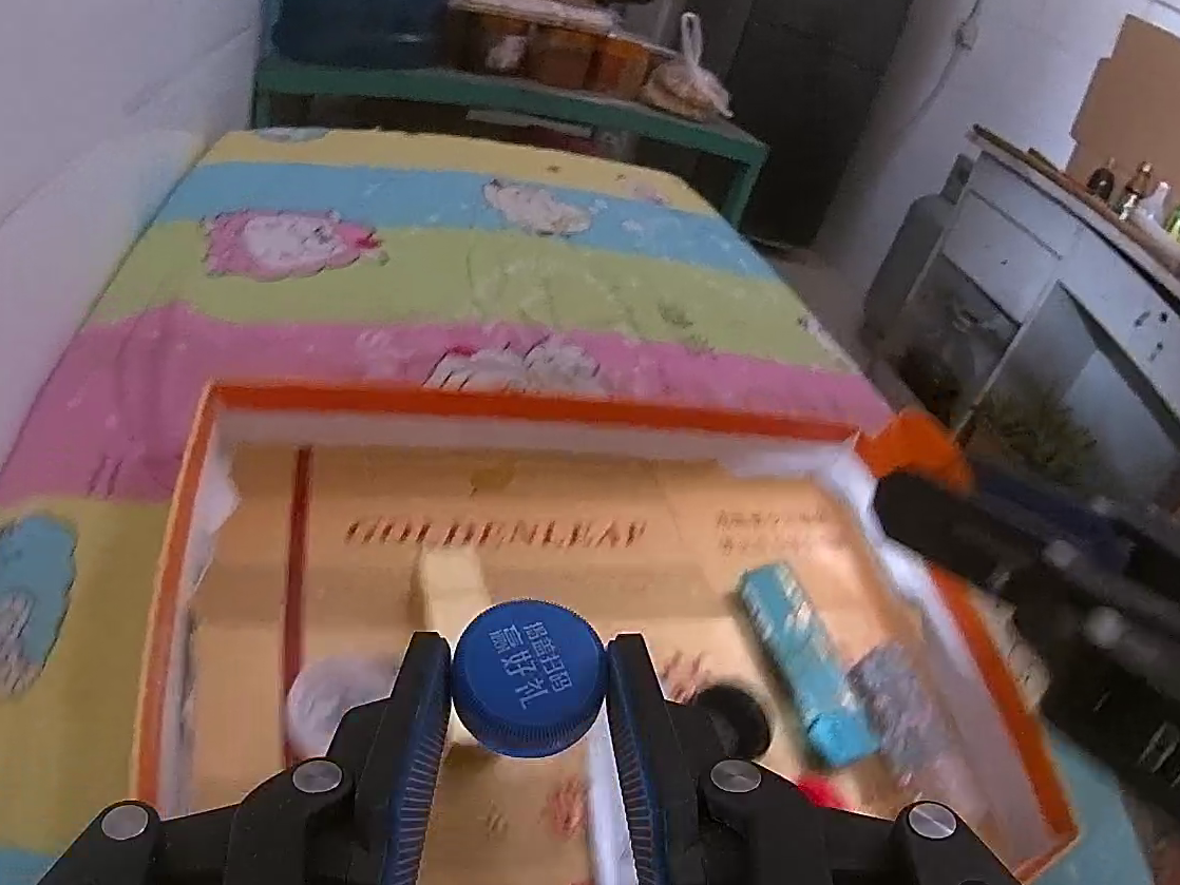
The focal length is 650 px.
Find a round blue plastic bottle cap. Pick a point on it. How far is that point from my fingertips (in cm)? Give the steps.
Where the fingertips would meet: at (531, 655), depth ≈ 13.1 cm
Round blue plastic bottle cap: at (530, 676), depth ≈ 11.7 cm
Forward = object depth - fingertip depth = 11.7 - 13.1 = -1.4 cm
Right of the fingertips ≈ 0.0 cm
Down from the fingertips ≈ 0.1 cm
Straight-line distance = sqrt(forward^2 + right^2 + down^2) = sqrt((-1.4)^2 + 0.0^2 + 0.1^2) = 1.4 cm
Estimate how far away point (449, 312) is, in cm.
34.4
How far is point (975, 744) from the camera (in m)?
0.212
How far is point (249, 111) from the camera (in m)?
0.712
